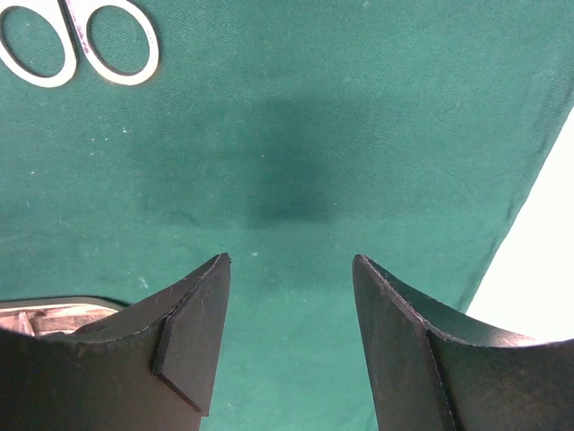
which farther the bare cloth at 297,135 or the white speckled table at 538,261: white speckled table
the surface at 384,343 or the surface at 229,209 in front: surface at 384,343
the surface at 410,274 range from camera (cm): 19.9
farther from camera (the surface at 204,217 vs the surface at 179,317): surface at 204,217
depth of the surface at 467,178 (cm): 16.6
the surface at 508,126 distance to camera (cm): 15.3
point-to-point distance the surface at 179,317–the bare cloth at 297,135 (cm): 9.1
